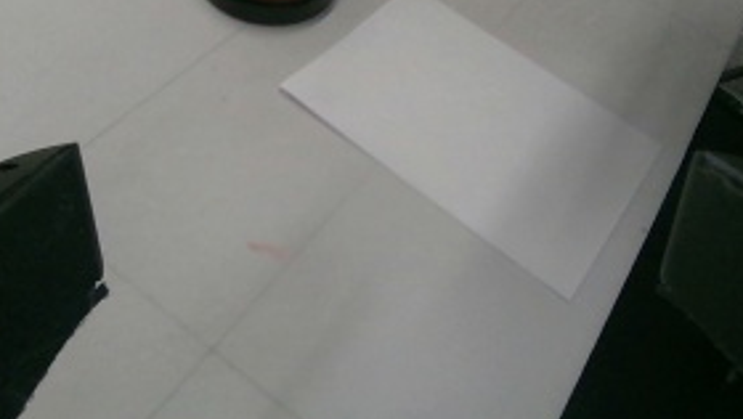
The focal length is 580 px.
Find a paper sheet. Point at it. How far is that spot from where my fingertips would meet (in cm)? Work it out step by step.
Where the fingertips would meet: at (367, 195), depth ~ 10.8 cm
Paper sheet: at (476, 133), depth ~ 25.7 cm
Forward = object depth - fingertip depth = 25.7 - 10.8 = 14.9 cm
Right of the fingertips ~ 5.5 cm
Down from the fingertips ~ -3.4 cm
Straight-line distance = sqrt(forward**2 + right**2 + down**2) = sqrt(14.9**2 + 5.5**2 + (-3.4)**2) = 16.2 cm
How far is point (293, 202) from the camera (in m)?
0.225
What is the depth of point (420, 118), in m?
0.256
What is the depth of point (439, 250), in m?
0.224
